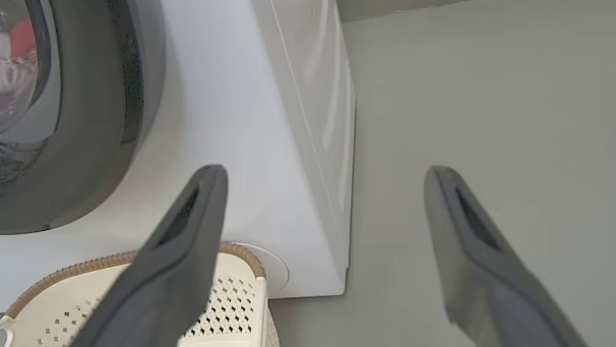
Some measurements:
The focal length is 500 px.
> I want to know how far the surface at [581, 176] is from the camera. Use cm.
Around 68.3 cm.
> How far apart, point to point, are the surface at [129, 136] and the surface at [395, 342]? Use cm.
Around 37.0 cm.
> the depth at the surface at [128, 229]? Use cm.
Around 55.3 cm.
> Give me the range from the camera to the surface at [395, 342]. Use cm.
Around 57.3 cm.
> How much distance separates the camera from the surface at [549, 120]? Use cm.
Around 78.0 cm.
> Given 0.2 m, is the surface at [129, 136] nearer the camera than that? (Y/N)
N.
